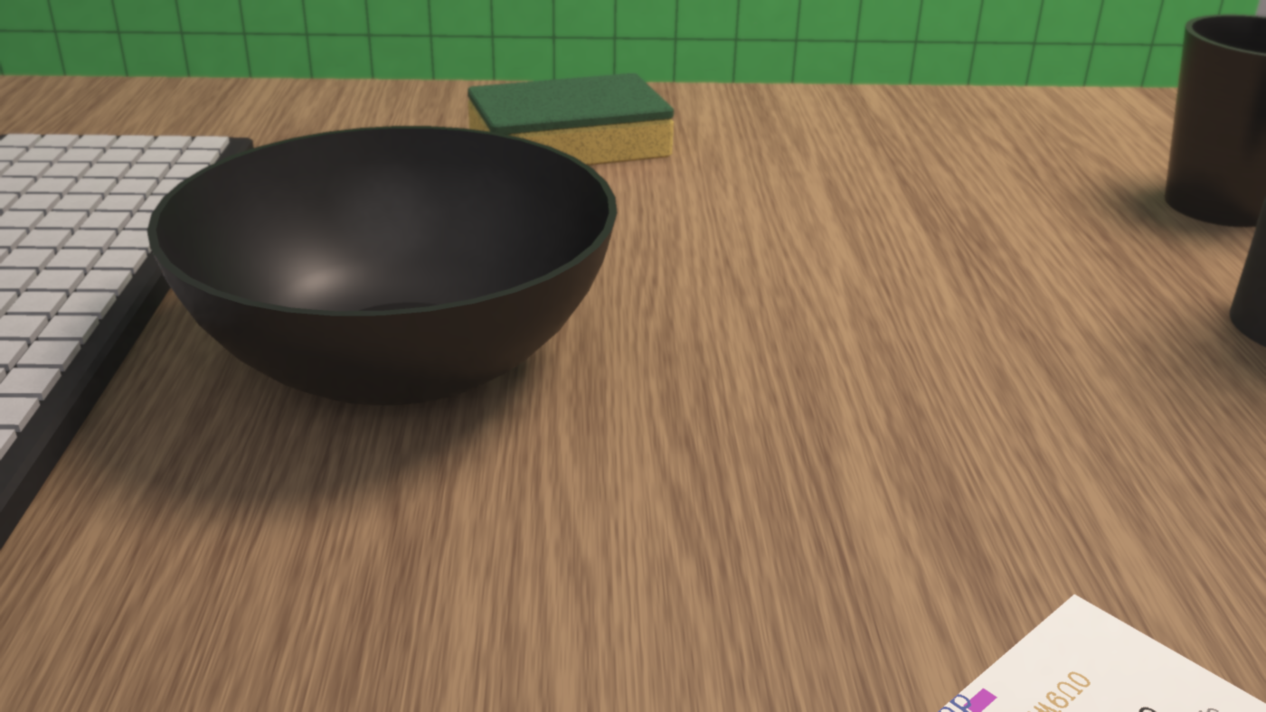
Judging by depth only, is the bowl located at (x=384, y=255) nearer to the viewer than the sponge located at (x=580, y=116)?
Yep.
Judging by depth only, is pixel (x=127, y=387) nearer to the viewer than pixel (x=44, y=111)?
Yep.
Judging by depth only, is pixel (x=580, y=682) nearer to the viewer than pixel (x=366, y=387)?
Yep.
